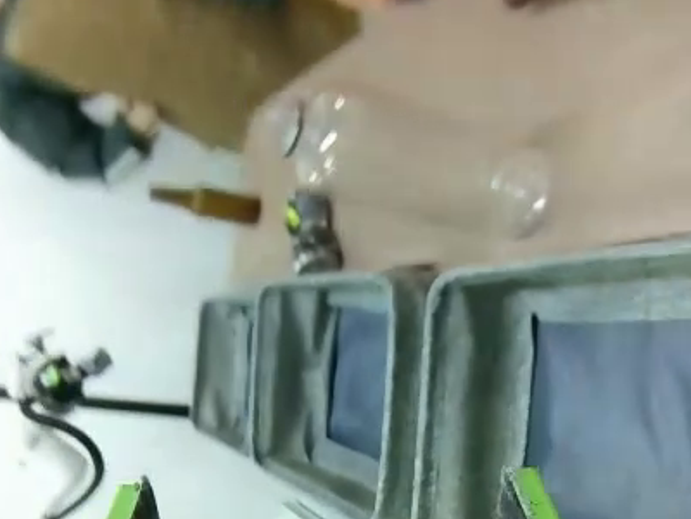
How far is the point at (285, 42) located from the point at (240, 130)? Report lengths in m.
0.22 m.
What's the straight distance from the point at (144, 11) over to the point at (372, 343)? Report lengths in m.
0.93 m.
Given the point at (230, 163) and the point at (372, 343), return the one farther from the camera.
The point at (230, 163).
